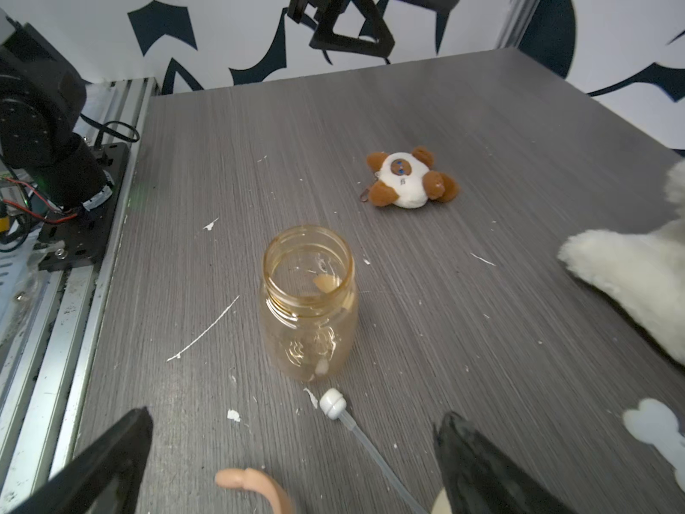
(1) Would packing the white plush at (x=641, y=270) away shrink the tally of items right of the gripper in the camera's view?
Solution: Yes
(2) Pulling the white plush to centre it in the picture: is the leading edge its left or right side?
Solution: Left
